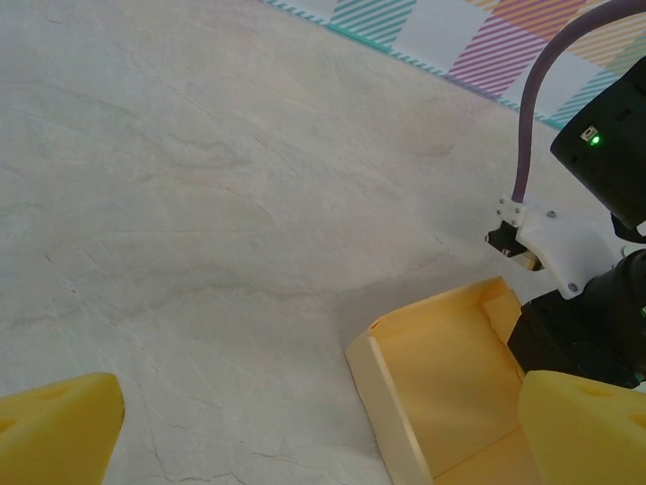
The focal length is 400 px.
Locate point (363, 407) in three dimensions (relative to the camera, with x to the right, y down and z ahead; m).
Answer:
(0.032, 0.114, 0.275)

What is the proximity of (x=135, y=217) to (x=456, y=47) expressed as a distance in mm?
452

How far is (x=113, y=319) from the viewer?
9.74 inches

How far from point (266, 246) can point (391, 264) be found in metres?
0.109

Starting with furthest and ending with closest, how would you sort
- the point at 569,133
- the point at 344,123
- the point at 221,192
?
the point at 344,123 > the point at 221,192 > the point at 569,133

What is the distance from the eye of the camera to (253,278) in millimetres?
293

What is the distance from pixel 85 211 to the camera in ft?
0.897

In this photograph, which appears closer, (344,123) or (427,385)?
(427,385)

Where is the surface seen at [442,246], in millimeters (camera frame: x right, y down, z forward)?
(118, 2, 373)

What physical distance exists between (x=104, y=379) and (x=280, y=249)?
0.227 meters

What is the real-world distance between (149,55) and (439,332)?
35.5cm

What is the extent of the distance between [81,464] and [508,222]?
0.276 m

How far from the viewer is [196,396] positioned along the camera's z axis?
0.243 meters

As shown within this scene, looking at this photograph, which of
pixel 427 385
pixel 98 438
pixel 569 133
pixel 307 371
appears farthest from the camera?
pixel 427 385

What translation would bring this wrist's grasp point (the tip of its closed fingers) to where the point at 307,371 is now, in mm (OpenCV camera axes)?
(-8, 53, 181)

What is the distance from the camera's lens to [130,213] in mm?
284

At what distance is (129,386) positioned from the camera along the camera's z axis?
233 mm

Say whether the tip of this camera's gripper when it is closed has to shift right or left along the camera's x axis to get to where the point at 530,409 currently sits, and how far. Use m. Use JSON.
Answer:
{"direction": "right", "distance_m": 0.048}

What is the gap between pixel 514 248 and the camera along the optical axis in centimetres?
27.9

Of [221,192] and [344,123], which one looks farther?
[344,123]

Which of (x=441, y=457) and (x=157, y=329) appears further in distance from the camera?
(x=441, y=457)

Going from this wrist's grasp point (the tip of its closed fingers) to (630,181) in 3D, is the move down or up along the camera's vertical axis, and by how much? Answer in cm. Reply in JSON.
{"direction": "up", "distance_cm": 6.4}

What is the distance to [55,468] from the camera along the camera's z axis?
0.235 ft

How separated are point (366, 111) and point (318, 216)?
0.158 meters

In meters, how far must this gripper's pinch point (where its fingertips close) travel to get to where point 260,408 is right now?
0.178

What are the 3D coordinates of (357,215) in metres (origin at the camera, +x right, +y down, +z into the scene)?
(0.036, -0.025, 0.355)

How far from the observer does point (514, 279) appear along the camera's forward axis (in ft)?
1.259
